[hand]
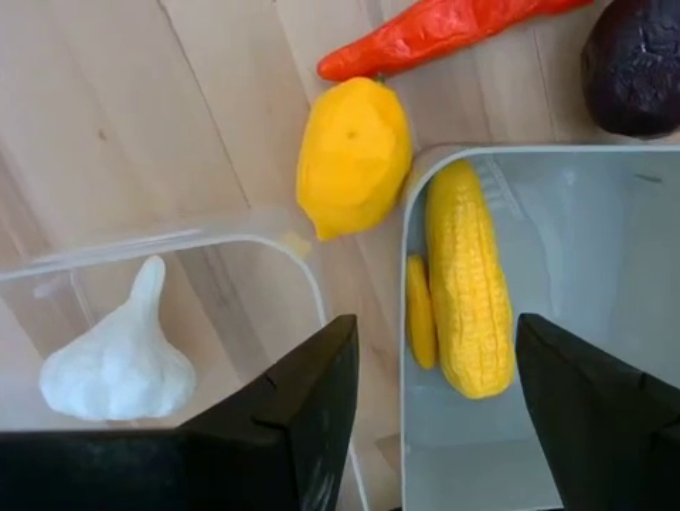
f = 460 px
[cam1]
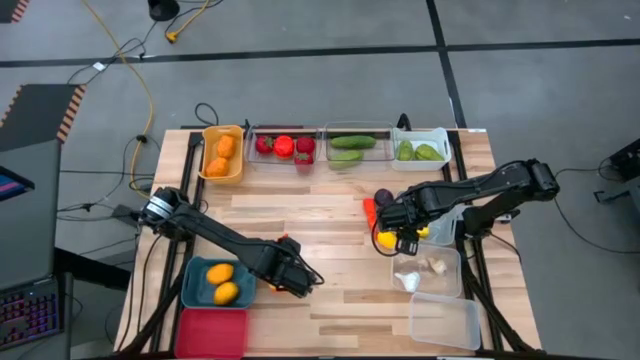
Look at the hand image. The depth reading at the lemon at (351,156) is 17.8 cm.
